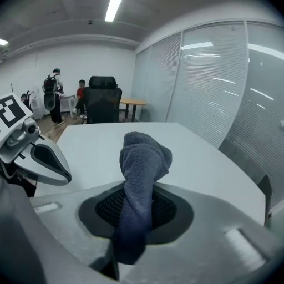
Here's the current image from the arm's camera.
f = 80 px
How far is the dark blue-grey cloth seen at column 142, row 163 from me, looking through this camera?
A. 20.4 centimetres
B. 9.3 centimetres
B. 9.3 centimetres
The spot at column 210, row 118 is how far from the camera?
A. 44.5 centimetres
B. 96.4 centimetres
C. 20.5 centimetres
B. 96.4 centimetres
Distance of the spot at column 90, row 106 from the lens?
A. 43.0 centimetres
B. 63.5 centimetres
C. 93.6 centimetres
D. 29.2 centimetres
C. 93.6 centimetres
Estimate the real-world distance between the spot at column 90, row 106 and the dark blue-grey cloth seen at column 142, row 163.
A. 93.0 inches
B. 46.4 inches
B. 46.4 inches
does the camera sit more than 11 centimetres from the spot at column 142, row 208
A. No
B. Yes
A. No
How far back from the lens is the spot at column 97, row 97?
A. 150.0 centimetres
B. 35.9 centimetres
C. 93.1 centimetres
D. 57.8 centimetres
C. 93.1 centimetres
